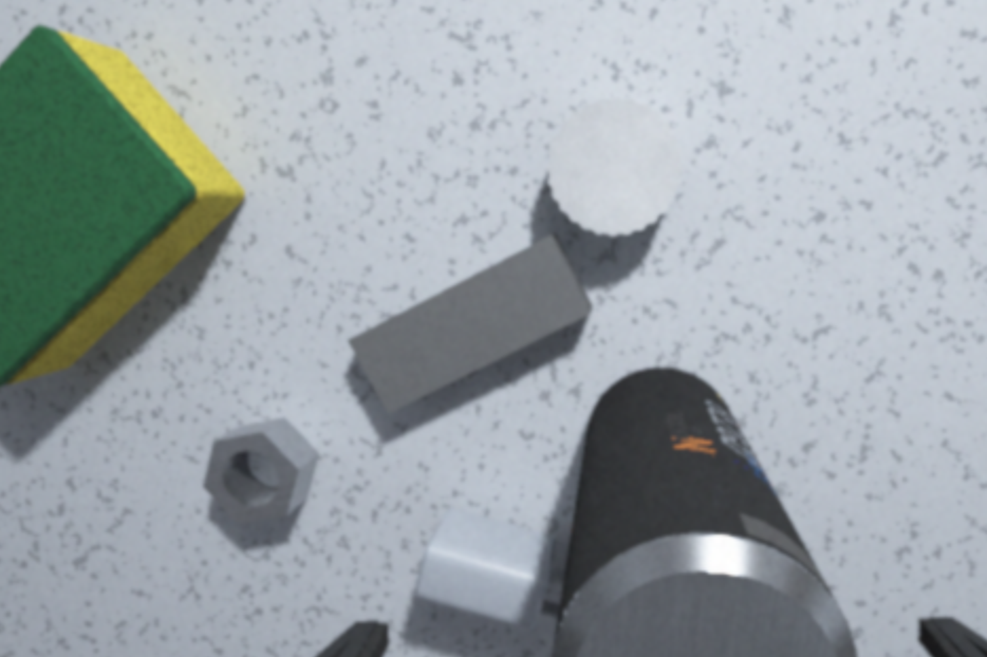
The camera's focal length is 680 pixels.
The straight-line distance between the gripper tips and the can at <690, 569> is 4 centimeters.
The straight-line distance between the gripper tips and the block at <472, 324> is 12 centimeters.
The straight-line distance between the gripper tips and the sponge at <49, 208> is 22 centimeters.
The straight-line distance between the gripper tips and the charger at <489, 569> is 10 centimeters.
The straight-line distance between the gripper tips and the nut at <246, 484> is 18 centimeters.
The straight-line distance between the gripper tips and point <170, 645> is 24 centimeters.
